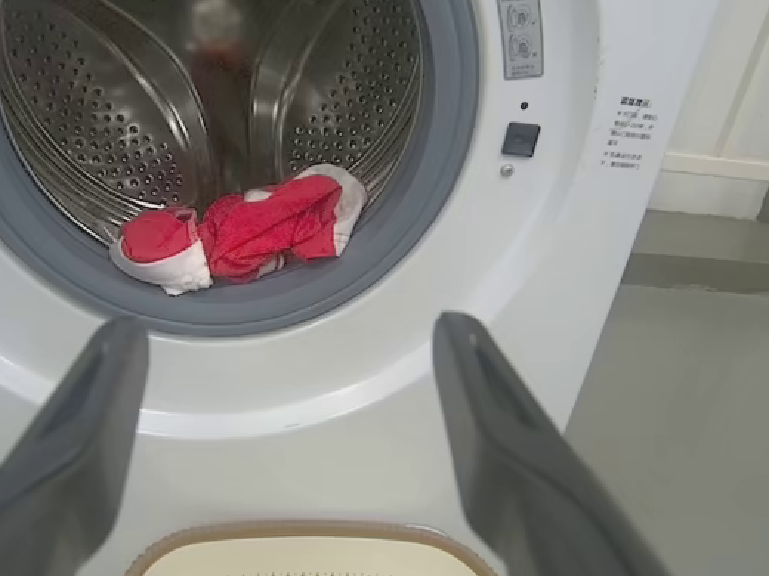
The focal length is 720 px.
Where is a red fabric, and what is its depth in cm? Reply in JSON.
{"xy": [277, 225], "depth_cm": 54.2}
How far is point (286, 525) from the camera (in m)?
0.58
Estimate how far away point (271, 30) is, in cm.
75.5
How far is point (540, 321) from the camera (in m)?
0.51
